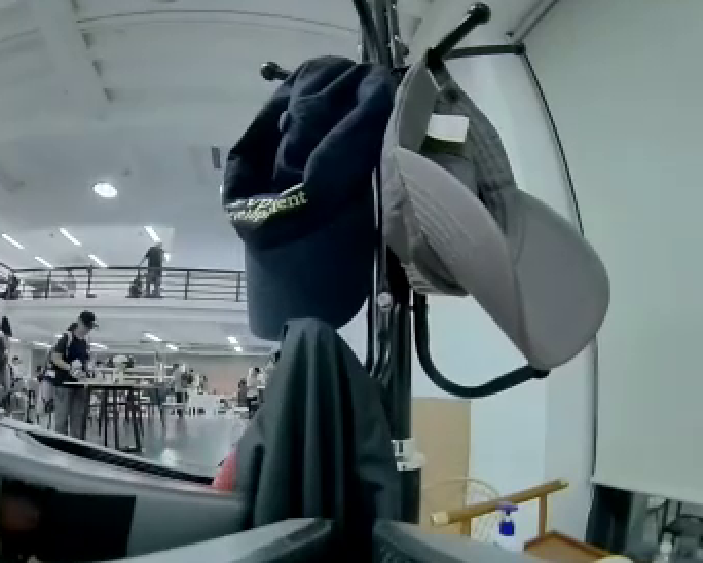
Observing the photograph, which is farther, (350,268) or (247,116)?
(247,116)

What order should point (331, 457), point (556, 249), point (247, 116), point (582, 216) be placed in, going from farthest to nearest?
1. point (247, 116)
2. point (582, 216)
3. point (556, 249)
4. point (331, 457)

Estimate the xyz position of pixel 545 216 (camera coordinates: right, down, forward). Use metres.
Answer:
(0.149, -0.057, 0.225)

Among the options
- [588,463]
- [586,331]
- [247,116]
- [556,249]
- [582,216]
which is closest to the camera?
[586,331]

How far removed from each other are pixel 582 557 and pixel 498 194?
74.5cm

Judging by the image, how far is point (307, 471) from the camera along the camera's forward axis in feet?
0.316

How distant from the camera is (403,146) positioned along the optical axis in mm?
213

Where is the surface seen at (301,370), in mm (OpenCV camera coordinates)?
(-20, 34, 117)

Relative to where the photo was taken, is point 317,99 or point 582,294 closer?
point 582,294

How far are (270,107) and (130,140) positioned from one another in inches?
90.85

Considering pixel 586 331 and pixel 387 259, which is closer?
pixel 586 331

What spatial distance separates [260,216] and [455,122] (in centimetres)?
17.2

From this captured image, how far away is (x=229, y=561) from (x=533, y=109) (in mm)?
1484

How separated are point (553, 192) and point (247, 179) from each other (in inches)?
41.73

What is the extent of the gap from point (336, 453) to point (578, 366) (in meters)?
0.968

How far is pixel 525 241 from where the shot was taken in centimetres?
22.5

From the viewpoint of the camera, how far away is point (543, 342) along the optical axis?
0.533ft

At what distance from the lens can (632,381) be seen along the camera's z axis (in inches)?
26.42

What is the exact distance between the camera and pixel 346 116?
256mm

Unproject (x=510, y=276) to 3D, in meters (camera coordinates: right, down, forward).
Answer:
(0.069, -0.005, 0.129)

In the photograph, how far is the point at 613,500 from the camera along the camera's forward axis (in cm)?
64.1

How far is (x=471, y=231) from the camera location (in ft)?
0.481

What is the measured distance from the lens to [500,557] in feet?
0.178
